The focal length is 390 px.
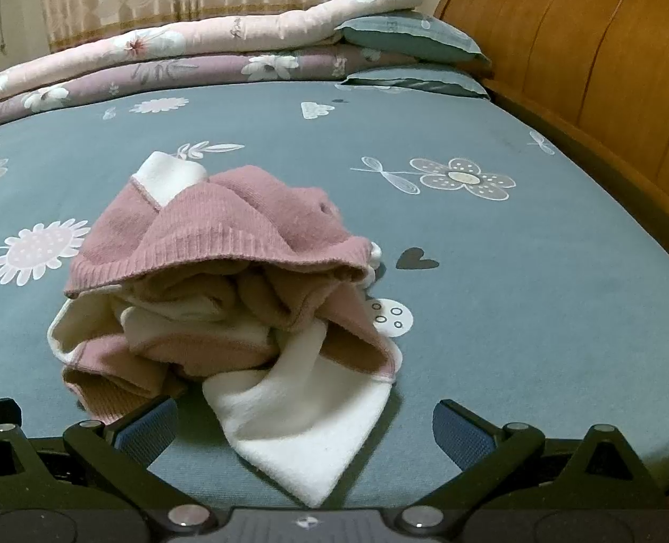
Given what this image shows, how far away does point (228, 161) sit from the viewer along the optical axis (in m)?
0.536

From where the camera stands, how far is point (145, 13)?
1.881 metres

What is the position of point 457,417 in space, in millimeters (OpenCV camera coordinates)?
(36, 41, 105)

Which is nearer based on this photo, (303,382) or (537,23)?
(303,382)

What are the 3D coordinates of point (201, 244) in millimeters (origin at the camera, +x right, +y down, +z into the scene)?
(-60, -13, 173)

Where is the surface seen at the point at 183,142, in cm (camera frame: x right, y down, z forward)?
(-24.7, -22.2, 60.7)

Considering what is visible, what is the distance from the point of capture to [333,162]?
543 mm

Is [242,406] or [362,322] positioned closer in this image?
[242,406]

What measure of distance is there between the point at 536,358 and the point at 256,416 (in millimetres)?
215

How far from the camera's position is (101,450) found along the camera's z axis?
0.064 meters

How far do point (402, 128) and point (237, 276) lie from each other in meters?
0.580

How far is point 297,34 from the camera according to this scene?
96.2 centimetres

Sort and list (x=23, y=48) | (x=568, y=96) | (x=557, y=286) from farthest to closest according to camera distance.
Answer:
(x=23, y=48) > (x=568, y=96) > (x=557, y=286)

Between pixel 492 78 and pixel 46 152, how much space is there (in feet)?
3.822

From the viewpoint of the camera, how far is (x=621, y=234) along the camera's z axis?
0.462 m

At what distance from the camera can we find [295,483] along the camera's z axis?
181 mm

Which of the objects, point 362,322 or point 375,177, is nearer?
point 362,322

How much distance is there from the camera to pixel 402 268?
354 mm

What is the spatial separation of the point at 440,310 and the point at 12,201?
61.9 centimetres

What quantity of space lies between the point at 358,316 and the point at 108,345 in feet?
0.500

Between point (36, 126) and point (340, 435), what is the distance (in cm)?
113.5

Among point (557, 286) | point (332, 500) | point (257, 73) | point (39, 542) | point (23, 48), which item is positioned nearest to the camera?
point (39, 542)

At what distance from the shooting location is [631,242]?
0.449 meters
